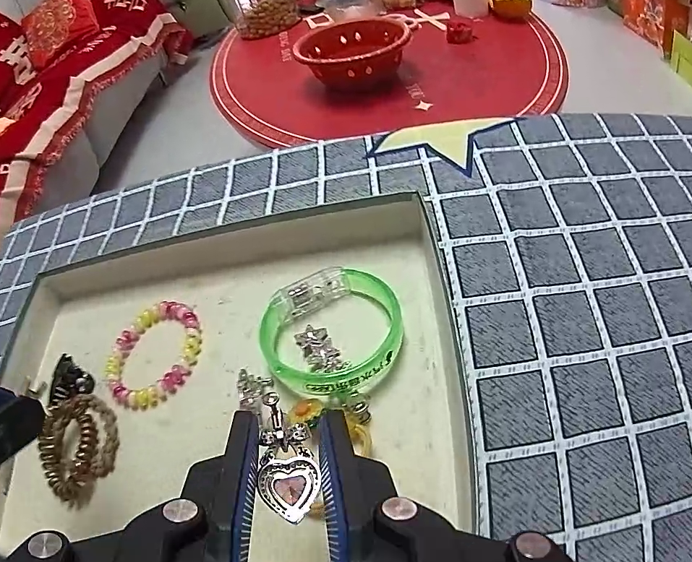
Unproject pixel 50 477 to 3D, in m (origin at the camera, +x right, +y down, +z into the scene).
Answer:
(-0.169, 0.113, 0.199)

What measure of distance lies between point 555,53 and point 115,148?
1.701m

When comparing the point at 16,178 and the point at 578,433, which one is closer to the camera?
the point at 578,433

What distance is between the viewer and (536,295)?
0.230 metres

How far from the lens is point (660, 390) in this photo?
7.13 inches

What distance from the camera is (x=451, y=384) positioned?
206 millimetres

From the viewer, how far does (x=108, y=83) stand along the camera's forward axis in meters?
1.291

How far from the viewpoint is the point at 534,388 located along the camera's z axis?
0.655 ft

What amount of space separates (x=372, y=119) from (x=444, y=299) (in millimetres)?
433

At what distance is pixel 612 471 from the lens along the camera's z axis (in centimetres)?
16.4

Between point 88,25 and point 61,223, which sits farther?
point 88,25

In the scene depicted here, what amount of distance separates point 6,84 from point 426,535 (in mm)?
2100

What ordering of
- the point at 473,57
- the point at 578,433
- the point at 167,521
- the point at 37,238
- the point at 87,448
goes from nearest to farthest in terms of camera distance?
1. the point at 167,521
2. the point at 578,433
3. the point at 87,448
4. the point at 37,238
5. the point at 473,57

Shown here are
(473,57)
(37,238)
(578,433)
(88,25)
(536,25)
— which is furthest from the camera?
(88,25)

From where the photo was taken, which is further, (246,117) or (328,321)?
(246,117)

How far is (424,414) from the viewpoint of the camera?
7.96 inches

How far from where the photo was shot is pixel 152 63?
1698 mm

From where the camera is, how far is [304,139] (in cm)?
57.9

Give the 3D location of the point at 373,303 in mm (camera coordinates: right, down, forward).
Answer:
(15, 12, 246)

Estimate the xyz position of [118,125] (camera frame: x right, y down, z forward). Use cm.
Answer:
(-82.1, -60.0, 143.1)

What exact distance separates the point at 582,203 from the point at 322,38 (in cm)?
55.9

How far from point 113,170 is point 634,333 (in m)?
1.776

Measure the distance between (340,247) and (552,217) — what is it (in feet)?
0.452
